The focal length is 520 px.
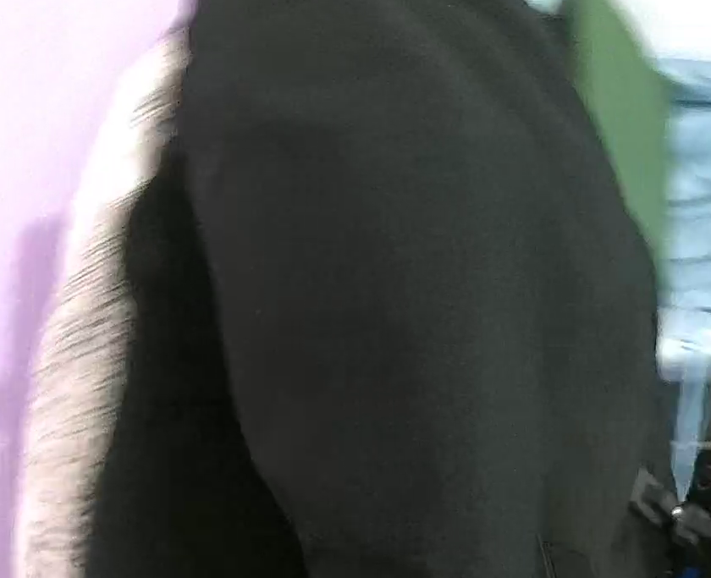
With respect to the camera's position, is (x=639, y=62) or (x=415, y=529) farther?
(x=639, y=62)

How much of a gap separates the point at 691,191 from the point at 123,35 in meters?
0.86

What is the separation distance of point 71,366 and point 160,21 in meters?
0.30

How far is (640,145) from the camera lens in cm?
63.9

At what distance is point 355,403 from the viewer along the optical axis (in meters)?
0.07

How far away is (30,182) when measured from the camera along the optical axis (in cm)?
29.9

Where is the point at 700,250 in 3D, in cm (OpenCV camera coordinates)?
(53.9, -8.5, 70.2)

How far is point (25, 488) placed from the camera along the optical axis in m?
0.20

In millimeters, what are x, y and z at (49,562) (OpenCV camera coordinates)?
(-150, 113, 188)

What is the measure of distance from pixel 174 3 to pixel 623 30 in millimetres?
700

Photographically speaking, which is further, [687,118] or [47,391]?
[687,118]

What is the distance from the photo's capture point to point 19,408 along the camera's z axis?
9.59 inches

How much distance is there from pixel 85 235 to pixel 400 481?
0.23 metres

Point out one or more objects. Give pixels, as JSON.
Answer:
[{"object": "large black garment", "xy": [400, 244]}]

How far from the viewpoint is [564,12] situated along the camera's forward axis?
0.67m

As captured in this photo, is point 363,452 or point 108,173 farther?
point 108,173

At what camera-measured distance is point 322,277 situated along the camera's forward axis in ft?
0.26

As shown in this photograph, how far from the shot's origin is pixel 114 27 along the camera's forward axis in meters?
0.34
